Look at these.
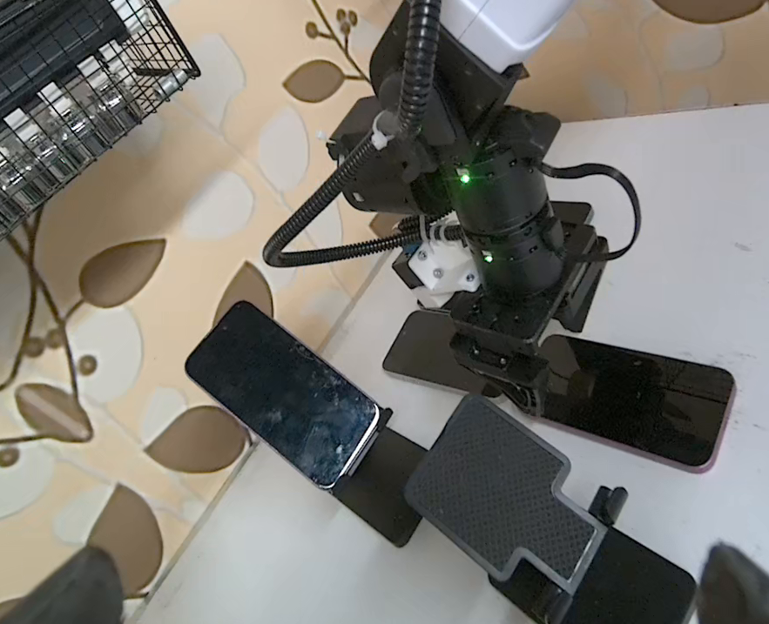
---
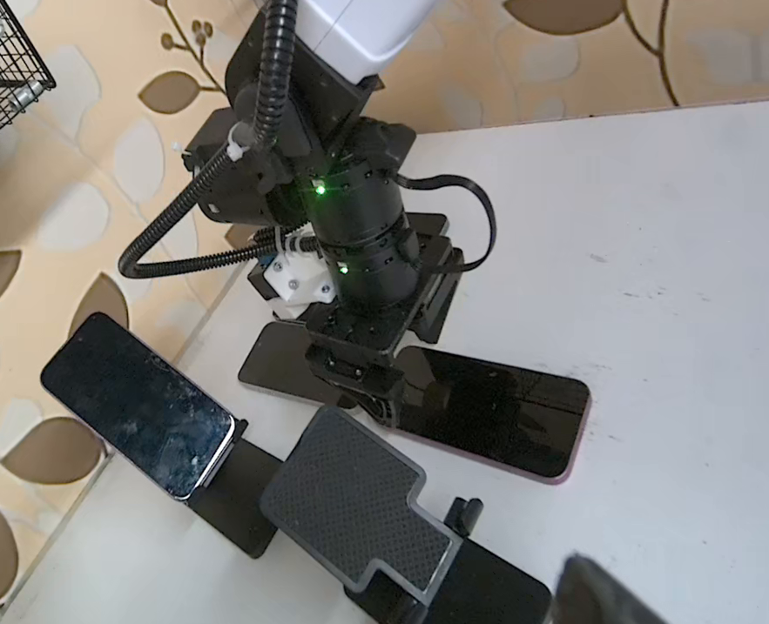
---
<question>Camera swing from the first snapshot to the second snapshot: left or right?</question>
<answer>right</answer>
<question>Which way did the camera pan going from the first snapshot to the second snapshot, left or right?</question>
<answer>right</answer>
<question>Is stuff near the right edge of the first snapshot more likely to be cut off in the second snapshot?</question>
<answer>no</answer>
